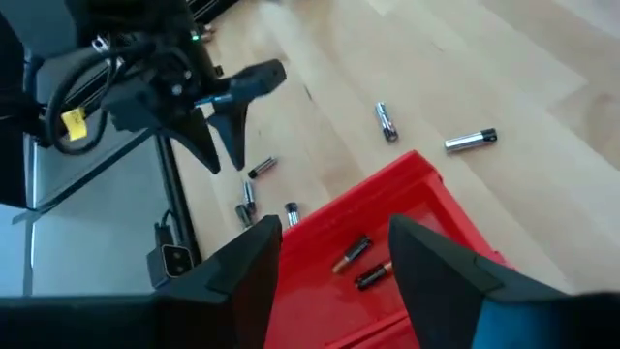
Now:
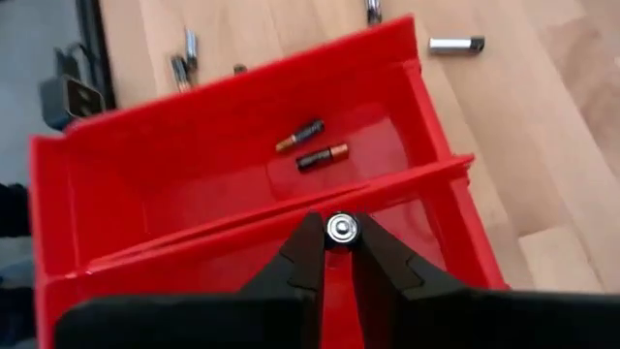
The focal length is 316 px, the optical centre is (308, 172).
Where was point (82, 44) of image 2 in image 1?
[170, 209]
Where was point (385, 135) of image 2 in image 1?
hidden
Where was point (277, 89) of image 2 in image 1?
[321, 229]
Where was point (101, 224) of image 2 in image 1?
out of view
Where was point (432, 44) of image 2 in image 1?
[448, 145]
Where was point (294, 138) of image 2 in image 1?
[346, 258]
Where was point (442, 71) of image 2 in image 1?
[464, 163]
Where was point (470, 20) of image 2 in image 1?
[479, 115]
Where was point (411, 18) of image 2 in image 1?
[416, 153]
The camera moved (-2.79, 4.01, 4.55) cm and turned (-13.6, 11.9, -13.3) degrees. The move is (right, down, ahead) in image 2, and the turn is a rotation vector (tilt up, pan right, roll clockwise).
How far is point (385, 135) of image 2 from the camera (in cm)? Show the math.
Match in image 1: hidden, so can't triangulate
Estimated depth: about 29.4 cm
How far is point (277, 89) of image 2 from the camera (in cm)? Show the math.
Match in image 1: (321, 229)
Lens distortion: small
Without the rotation = (321, 229) rotated by (13.6, -11.9, 13.3) degrees = (251, 148)
Disparity in y = 148 - 89 = 59 px
Pixels from centre = 148 - 172 = -24 px
Depth = (focal length * move down - pixels from centre * move ahead) / disparity = (316 * 4.01 - (-24) * 4.55) / 59 = (1267.16 - (-109.2)) / 59 = 1376.36 / 59 = 23.3 cm
